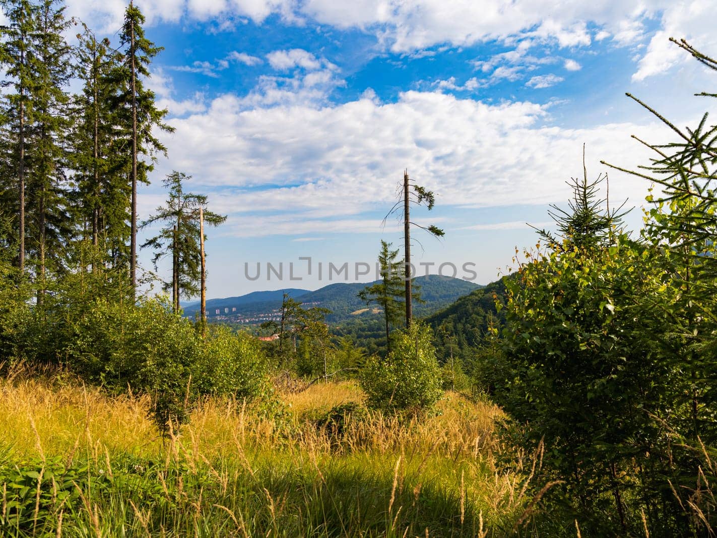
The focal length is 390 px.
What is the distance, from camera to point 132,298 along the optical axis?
12676 mm

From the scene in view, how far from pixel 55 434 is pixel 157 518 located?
10.9 ft

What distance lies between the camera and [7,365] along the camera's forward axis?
39.4 feet

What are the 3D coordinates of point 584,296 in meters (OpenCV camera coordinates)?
(1.83, 0.22, 3.14)

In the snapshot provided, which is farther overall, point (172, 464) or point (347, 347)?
point (347, 347)

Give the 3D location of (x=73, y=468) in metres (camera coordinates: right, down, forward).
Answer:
(-2.06, 1.44, 2.79)

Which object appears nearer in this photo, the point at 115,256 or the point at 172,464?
the point at 172,464

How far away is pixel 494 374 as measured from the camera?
474 centimetres

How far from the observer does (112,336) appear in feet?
35.0

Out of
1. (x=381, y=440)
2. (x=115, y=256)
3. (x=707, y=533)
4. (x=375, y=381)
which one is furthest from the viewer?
(x=115, y=256)

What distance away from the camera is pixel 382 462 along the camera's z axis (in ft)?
15.0

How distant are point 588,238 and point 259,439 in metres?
5.21

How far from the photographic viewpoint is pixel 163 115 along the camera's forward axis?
57.4 ft

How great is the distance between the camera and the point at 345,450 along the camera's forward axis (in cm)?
567

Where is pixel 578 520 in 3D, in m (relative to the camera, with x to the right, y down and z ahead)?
(1.64, 1.88, 2.89)

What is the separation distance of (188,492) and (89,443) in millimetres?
745

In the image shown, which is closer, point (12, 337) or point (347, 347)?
point (12, 337)

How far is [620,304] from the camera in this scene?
9.85 ft

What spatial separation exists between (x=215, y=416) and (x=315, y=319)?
27250 millimetres

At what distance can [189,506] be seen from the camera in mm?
2580

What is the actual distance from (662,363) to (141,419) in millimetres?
7056

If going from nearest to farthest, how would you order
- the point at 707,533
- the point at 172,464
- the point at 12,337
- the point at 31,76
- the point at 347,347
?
the point at 707,533, the point at 172,464, the point at 12,337, the point at 31,76, the point at 347,347

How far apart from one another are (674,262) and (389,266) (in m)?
27.0
